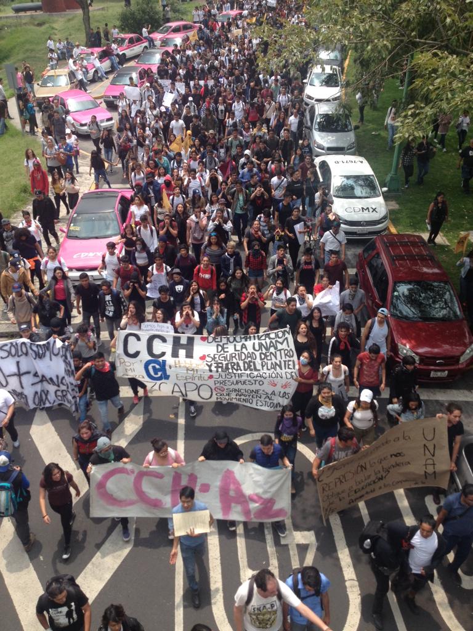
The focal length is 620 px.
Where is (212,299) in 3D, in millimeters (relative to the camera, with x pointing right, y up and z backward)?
(-465, 300, -11789)

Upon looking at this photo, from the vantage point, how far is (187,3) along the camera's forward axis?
56750mm

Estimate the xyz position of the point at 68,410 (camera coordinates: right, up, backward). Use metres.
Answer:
(-2.90, -1.64, -10.62)

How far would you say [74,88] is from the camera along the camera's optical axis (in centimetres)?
3147

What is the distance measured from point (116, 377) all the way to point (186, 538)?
4.98 m

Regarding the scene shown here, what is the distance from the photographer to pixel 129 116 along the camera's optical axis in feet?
75.8

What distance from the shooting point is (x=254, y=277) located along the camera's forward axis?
41.7ft

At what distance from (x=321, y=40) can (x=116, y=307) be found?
29.2 ft

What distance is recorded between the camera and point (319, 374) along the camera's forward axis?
10125 millimetres

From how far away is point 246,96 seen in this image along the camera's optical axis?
26.4m

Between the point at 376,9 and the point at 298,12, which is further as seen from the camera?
the point at 298,12

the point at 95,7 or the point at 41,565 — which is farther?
the point at 95,7

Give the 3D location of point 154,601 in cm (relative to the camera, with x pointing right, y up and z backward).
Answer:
(-96, -335, -723)

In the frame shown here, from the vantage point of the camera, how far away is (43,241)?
55.9 feet

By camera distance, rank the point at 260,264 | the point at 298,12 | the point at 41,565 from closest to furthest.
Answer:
1. the point at 41,565
2. the point at 260,264
3. the point at 298,12

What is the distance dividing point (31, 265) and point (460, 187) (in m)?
13.7

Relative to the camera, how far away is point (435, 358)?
1044 cm

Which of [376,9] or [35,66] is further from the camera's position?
[35,66]

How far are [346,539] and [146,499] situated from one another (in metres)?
2.65

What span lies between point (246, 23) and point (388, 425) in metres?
31.7

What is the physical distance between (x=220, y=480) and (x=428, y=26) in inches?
505

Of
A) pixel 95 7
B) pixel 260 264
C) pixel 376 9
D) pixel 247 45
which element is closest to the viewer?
pixel 260 264

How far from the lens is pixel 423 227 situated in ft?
57.6
